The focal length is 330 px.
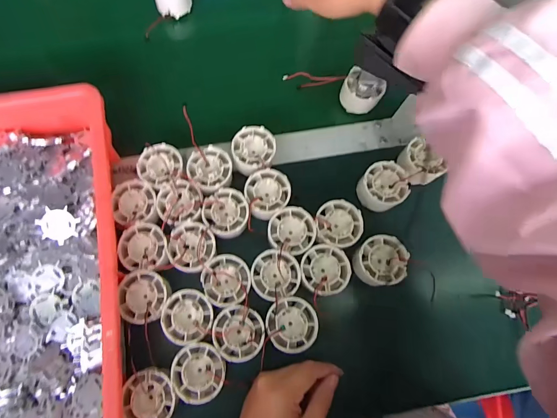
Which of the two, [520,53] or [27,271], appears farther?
[27,271]

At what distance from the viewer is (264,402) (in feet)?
0.969

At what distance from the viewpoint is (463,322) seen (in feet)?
1.336

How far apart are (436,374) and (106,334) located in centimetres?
36.8

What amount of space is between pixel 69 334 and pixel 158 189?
0.581 ft

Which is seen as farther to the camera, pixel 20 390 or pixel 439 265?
pixel 439 265

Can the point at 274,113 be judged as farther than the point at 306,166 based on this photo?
Yes

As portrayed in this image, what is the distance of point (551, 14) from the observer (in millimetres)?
202

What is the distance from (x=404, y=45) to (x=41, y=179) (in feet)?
1.295

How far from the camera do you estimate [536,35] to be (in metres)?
0.198

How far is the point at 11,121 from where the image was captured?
406 mm

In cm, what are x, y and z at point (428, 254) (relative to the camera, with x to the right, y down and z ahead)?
(18.6, 5.7, 43.4)

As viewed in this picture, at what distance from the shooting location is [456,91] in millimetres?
214

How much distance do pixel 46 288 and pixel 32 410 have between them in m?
0.118

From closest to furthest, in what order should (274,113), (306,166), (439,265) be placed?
1. (439,265)
2. (306,166)
3. (274,113)

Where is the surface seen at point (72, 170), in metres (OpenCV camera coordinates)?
(-0.246, -0.046, 0.372)

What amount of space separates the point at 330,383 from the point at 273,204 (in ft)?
0.614

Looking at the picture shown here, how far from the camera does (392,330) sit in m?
0.432

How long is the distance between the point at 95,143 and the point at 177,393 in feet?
0.865

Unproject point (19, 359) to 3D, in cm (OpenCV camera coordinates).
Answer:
(-27.2, 15.8, 32.3)

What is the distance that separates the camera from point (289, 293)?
0.349m

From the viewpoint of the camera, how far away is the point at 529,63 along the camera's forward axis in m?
0.195

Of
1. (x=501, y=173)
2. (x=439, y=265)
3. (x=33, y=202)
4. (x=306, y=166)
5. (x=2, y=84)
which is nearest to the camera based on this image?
(x=501, y=173)
